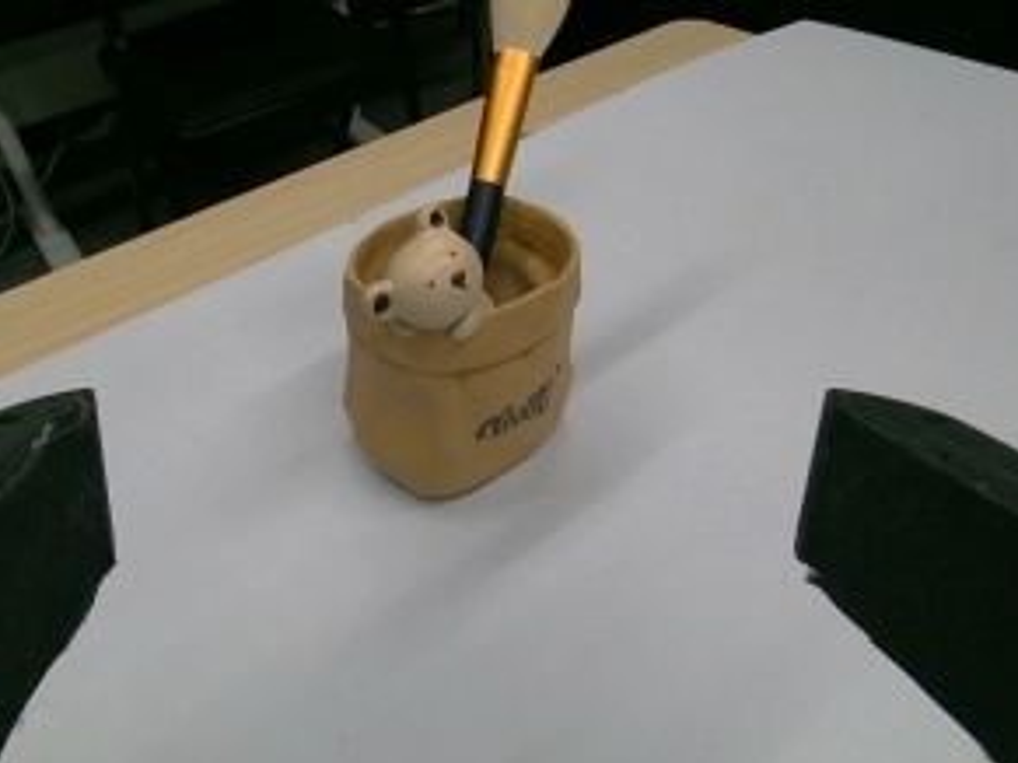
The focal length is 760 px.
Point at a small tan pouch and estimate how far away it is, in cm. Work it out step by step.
Pixel: (456, 404)
Edge pixels: (351, 346), (568, 346)
Apparent size = 568 - 351 = 217 px
Actual size ≈ 7.2 cm
Distance = focal length × actual size / apparent size = 760 × 7.2 / 217 = 25.2 cm
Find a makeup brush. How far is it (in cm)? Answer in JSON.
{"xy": [519, 61], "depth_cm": 25.4}
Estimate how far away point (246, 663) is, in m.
0.235
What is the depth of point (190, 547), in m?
0.267
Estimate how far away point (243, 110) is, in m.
1.053
